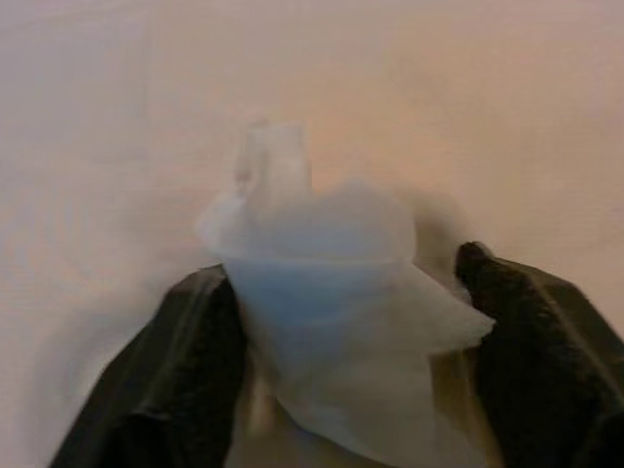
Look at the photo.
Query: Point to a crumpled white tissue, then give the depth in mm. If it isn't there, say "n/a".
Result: (327,314), 79 millimeters
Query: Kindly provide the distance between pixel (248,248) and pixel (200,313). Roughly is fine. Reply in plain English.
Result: Looks like 17 millimeters.
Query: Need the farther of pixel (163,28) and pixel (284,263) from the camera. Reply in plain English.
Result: Pixel (163,28) is further.
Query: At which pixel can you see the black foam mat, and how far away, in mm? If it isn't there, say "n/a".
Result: n/a
